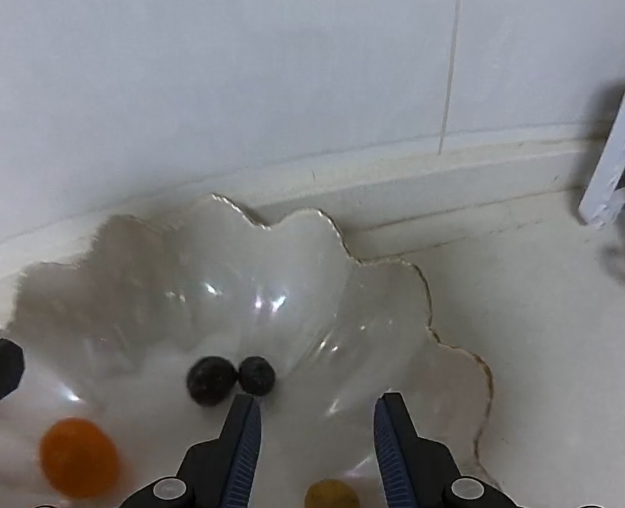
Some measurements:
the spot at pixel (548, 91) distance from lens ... 28 centimetres
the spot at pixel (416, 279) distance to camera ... 20 centimetres
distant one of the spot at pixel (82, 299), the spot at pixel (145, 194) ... The spot at pixel (145, 194)
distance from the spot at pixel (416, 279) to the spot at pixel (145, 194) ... 18 centimetres
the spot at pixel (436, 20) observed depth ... 23 centimetres
